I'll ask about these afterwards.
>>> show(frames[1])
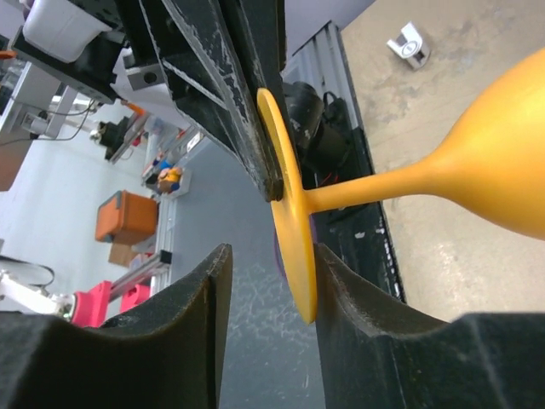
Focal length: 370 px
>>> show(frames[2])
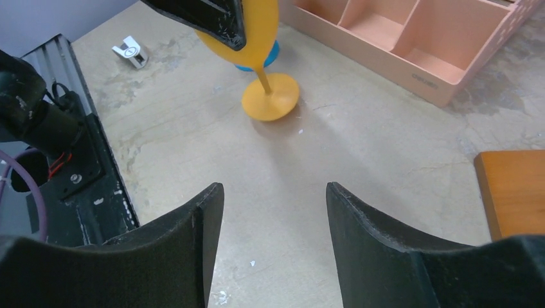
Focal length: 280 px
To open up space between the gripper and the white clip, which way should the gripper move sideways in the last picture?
Right
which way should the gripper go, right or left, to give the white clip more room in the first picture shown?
Left
